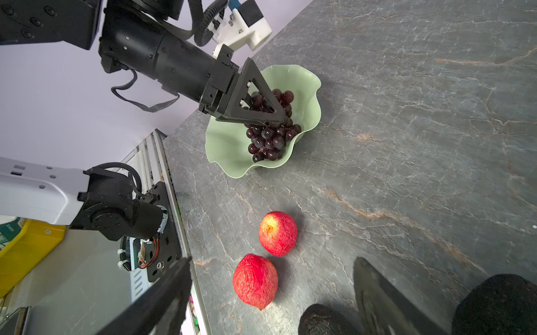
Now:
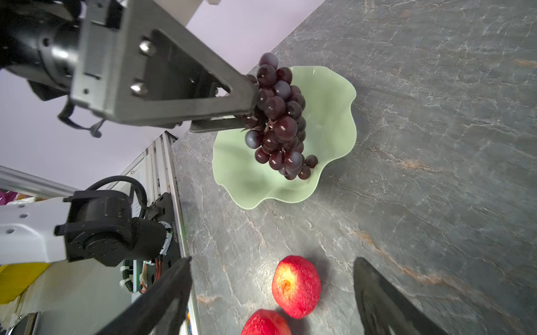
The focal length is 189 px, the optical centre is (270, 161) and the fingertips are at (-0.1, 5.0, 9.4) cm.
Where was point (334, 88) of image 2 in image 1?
[304, 81]
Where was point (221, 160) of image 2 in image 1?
[213, 145]
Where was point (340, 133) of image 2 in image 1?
[308, 114]
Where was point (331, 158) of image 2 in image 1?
[302, 132]
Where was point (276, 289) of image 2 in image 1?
[262, 233]
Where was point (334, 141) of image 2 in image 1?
[304, 121]
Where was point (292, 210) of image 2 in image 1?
[274, 181]
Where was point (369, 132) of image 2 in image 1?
[333, 116]
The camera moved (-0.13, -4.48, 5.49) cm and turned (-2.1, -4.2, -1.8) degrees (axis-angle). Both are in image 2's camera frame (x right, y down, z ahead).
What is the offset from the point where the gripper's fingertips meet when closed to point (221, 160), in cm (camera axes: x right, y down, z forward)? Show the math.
In image 1: (213, 145)
Lens distortion: small
Without the rotation = (213, 145) rotated by (2.1, 4.2, 1.8) degrees = (228, 137)
Parallax in y = 137 - 160 = -23 px
Pixels from centre = 137 - 161 = -24 px
Depth = (focal length * move down - pixels from centre * move ahead) / parallax = (189 * (-4.48) - (-24) * 5.49) / (-23) = (-846.72 - (-131.76)) / (-23) = -714.96 / (-23) = 31.1 cm
Right of the camera: about -8.2 cm
Down from the camera: about -0.1 cm
Offset = (right, down, depth) - fingertips = (-8.2, -0.1, 31.1) - (-0.1, 5.0, 9.4) = (-8.1, -5.1, 21.7) cm
Between the fingers? no
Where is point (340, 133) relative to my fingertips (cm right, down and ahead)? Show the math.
In image 1: (308, 114)
Lens distortion: small, but non-square pixels can throw off triangulation
Depth by eye: about 22.2 cm
Right of the camera: about 8.2 cm
Down from the camera: about -3.1 cm
Offset = (right, down, depth) - fingertips = (8.2, -3.1, 22.2) - (-0.1, 5.0, 9.4) = (8.3, -8.1, 12.8) cm
Between the fingers? no
